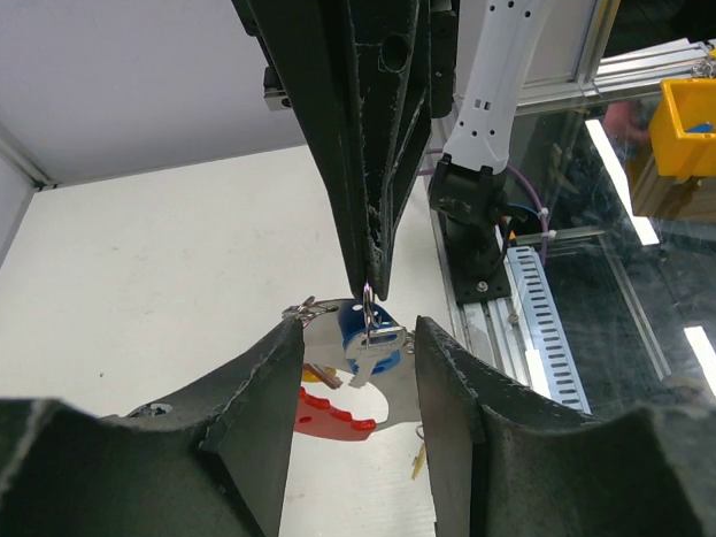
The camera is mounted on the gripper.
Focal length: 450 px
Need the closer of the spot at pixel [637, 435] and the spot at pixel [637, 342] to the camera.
the spot at pixel [637, 435]

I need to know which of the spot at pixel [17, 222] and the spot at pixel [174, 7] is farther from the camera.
the spot at pixel [17, 222]

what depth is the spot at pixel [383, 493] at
18.3 in

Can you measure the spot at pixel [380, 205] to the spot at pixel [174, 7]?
25.2 in

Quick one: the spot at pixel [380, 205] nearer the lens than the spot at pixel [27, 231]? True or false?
true

